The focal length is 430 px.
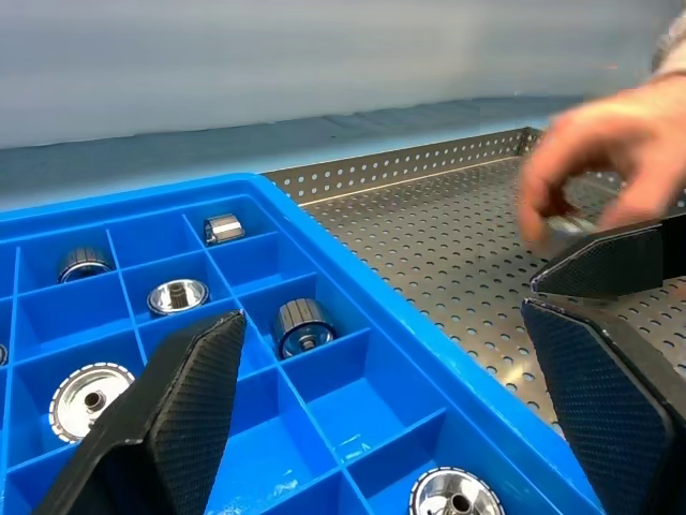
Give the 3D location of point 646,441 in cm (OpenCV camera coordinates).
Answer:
(4.7, 2.8, 6.3)

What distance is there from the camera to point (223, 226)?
0.315 meters

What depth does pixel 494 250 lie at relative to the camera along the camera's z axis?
38.1cm

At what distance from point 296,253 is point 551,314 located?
0.704 feet

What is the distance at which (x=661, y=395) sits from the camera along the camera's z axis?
62 mm

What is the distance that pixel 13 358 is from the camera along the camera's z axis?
205mm

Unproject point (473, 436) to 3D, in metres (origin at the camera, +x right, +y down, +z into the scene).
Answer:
(0.056, 0.075, 0.177)

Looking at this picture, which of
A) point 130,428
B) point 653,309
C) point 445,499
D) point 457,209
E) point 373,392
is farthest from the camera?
point 457,209

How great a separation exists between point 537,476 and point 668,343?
201mm

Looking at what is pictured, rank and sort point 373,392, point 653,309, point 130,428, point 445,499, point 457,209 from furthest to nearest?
point 457,209 > point 653,309 > point 373,392 > point 445,499 > point 130,428

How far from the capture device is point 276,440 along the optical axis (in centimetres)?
20.5

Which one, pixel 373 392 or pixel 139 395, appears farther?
pixel 373 392

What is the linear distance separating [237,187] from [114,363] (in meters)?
0.172

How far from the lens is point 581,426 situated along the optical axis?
80 millimetres

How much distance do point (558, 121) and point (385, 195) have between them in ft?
0.791

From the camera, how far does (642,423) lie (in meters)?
0.064

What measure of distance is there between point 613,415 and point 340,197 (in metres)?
0.409

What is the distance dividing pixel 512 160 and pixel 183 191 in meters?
0.459

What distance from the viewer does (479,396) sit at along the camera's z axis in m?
0.173

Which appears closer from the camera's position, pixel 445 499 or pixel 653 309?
pixel 445 499

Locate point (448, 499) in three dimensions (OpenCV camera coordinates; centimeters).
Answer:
(4.3, 9.8, 16.9)

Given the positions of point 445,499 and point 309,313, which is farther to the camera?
point 309,313

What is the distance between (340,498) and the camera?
0.167 m
